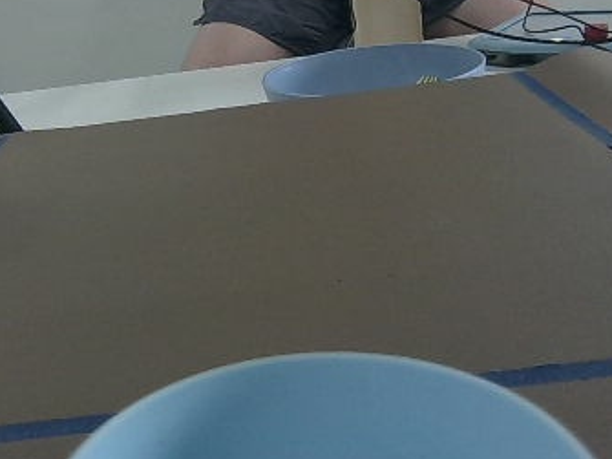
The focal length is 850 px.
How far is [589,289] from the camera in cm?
33.4

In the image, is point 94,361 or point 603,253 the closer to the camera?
point 94,361

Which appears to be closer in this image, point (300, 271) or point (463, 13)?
point (300, 271)

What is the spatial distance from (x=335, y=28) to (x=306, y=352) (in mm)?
1235

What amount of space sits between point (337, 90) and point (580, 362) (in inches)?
21.76

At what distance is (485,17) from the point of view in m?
1.377

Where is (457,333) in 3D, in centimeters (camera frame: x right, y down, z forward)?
(5.4, 3.7, 31.5)

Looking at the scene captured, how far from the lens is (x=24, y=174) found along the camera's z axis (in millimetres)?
554

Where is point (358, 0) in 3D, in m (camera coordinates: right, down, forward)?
(0.077, -0.329, 1.207)

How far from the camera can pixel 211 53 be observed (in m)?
1.380

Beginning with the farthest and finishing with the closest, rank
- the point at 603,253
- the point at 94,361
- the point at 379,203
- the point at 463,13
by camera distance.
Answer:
the point at 463,13 → the point at 379,203 → the point at 603,253 → the point at 94,361

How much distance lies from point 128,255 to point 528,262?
18.6cm

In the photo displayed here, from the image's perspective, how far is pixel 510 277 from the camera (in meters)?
0.350

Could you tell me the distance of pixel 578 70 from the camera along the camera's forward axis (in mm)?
633

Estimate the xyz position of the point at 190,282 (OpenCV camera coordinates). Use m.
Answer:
(-0.051, 0.023, 0.379)

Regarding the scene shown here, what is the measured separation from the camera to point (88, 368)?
12.61 inches

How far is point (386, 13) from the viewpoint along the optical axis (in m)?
1.207

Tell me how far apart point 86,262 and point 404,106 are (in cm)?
27.8

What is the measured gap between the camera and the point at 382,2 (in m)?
1.201

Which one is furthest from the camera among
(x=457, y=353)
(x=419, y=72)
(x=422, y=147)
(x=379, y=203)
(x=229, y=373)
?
(x=419, y=72)

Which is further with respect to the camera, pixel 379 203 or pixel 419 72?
pixel 419 72

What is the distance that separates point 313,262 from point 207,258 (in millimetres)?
52

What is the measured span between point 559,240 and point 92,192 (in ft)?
0.888
